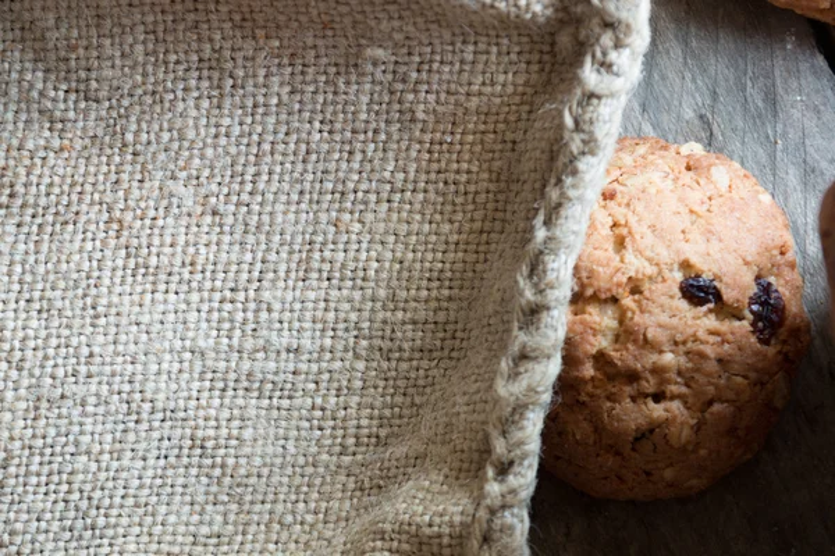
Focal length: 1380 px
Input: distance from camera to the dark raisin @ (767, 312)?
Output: Roughly 24.3 centimeters from the viewpoint.
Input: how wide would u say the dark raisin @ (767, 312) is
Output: Looks like 0.6 centimeters.
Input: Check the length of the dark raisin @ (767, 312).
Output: 1.2 centimeters.
